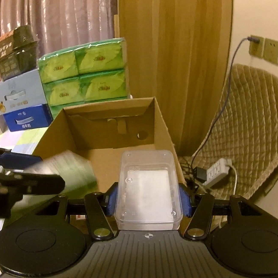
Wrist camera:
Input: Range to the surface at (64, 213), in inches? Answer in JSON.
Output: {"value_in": 2.6}
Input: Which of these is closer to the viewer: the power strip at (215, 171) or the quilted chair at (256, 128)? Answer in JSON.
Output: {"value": "quilted chair"}
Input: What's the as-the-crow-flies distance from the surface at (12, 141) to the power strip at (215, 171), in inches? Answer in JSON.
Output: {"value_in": 32.0}
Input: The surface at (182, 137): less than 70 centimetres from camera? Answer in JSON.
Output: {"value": false}
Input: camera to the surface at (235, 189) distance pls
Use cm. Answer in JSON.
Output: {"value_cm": 51.1}
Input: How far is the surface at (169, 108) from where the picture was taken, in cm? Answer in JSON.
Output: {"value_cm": 75.3}
